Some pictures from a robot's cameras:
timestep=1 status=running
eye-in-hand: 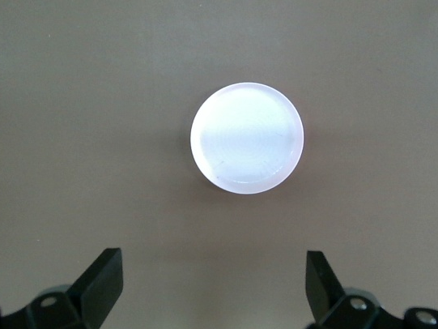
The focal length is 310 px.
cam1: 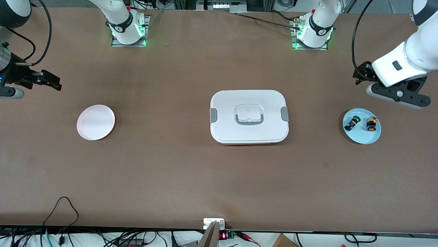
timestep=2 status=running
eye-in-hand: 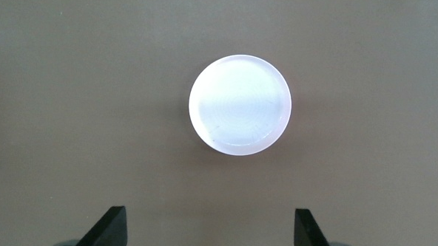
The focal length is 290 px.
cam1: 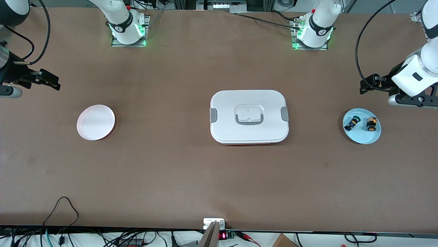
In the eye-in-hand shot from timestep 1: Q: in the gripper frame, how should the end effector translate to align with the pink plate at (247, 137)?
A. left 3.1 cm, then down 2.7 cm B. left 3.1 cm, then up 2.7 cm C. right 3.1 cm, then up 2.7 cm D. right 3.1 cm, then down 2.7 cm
C.
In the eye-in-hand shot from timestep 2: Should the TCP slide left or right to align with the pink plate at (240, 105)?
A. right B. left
A.
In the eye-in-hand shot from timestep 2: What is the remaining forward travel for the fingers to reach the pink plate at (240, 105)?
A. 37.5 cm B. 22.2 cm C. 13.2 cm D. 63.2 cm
A.
